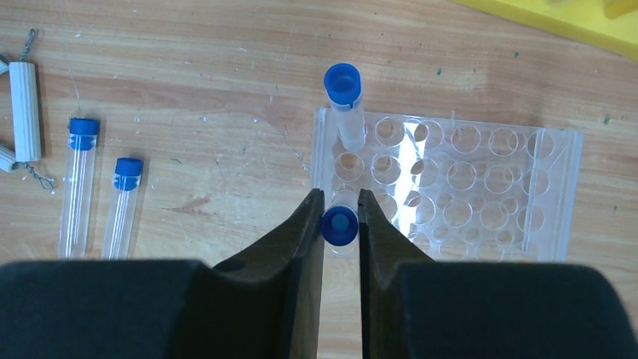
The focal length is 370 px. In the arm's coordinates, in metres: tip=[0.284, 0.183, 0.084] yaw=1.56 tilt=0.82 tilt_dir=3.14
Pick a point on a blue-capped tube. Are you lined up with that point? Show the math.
Blue-capped tube: at (339, 225)
Spot straight below the gripper: (348, 180)
Error right in the image ~ 0.000 m
Error up in the image ~ -0.002 m
Image right, in the arm's axes = (cos(yaw), sin(yaw)) = (cos(1.56), sin(1.56)) = (0.011, 1.000)
Image up, in the arm's axes = (-sin(yaw), cos(yaw)) = (-1.000, 0.011)
Move = error right * image right + error up * image up = 0.000 * (0.011, 1.000) + (-0.002) * (-1.000, 0.011) = (0.002, 0.000) m
Target = tip + move = (0.284, 0.183) + (0.002, 0.000) = (0.286, 0.183) m
Distance to move = sqrt(0.002**2 + 0.000**2) = 0.002 m
Lined up (within 0.02 m)? 0.002 < 0.02, so yes
